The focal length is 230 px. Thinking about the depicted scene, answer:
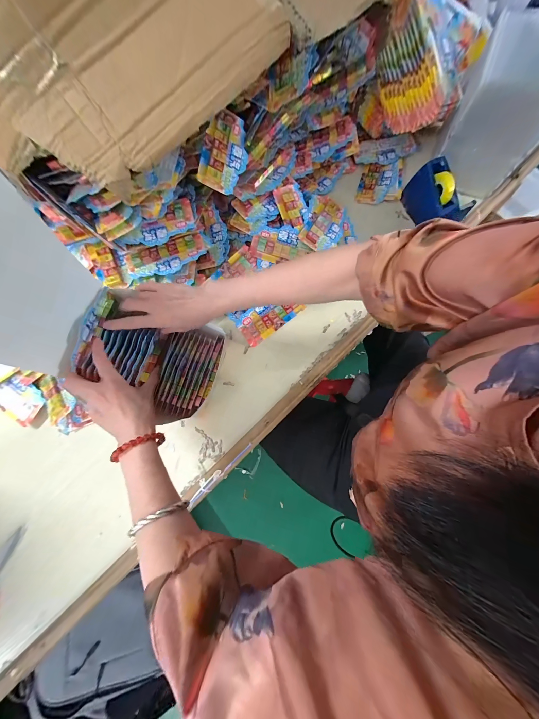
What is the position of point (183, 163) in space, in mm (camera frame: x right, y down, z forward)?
(-146, -332, 395)

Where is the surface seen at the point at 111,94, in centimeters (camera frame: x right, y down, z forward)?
(-17.6, -29.5, 26.0)

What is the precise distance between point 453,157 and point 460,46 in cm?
18.9

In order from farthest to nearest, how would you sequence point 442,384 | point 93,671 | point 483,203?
point 93,671 > point 483,203 > point 442,384

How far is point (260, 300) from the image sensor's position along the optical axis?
321 millimetres

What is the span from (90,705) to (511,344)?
1308mm

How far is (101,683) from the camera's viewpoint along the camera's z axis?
0.675 meters

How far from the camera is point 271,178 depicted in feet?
1.589

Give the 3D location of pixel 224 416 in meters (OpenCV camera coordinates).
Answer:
(-0.087, 0.110, 0.449)

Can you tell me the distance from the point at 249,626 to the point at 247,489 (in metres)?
0.932

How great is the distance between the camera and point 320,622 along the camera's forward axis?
0.516 ft

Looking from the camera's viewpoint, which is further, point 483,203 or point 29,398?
point 483,203

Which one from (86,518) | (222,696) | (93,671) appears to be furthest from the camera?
(93,671)

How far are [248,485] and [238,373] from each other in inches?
29.46

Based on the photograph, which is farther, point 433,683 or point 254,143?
point 254,143

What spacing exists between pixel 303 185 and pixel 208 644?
2.306 ft

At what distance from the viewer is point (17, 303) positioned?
1.071 ft

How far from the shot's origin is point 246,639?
0.497 ft

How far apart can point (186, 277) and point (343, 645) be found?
0.493m

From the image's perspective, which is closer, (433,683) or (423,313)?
(433,683)

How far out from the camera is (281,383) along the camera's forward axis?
46.8 cm

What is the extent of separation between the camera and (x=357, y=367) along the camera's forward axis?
3.515ft

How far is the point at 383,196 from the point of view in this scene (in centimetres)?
53.7
